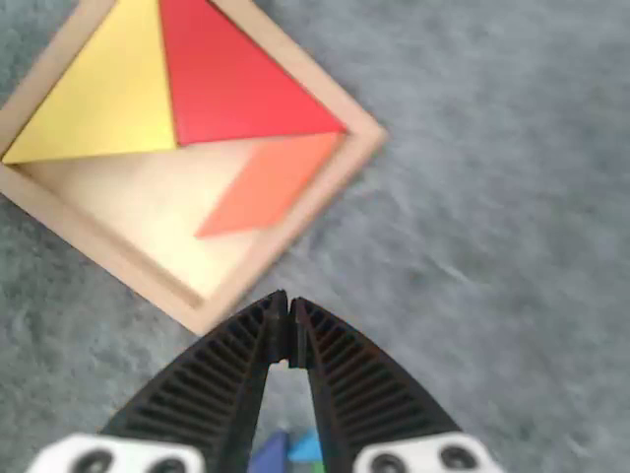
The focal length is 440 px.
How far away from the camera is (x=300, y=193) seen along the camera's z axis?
0.19 meters

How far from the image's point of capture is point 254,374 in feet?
0.33

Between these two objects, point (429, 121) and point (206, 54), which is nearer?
point (206, 54)

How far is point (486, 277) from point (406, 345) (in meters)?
0.05

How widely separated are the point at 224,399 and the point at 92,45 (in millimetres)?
148

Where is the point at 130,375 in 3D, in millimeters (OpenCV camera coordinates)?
(-91, 65, 210)

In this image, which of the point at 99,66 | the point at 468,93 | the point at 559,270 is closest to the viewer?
the point at 99,66

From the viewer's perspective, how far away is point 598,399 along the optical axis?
232 mm

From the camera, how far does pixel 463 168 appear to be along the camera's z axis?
199 mm

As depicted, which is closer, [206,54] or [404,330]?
[206,54]

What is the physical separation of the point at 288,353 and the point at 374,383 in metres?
0.03

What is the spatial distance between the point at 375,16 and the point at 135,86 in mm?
99

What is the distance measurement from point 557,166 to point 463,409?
12.8 cm

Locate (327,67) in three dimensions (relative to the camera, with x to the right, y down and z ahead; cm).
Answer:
(0.1, -7.0, 18.5)

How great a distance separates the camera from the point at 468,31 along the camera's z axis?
18.6 centimetres

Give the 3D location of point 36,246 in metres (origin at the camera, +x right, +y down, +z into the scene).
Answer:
(-0.125, 0.004, 0.194)

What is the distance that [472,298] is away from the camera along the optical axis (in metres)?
0.21

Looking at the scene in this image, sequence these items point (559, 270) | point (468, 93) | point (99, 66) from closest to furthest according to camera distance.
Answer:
point (99, 66) < point (468, 93) < point (559, 270)

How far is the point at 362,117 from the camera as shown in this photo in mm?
183

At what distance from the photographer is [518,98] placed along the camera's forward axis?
19.4 centimetres

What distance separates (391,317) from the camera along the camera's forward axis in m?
0.21

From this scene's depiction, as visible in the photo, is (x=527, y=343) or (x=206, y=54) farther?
(x=527, y=343)

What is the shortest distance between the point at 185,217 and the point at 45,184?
0.188 ft
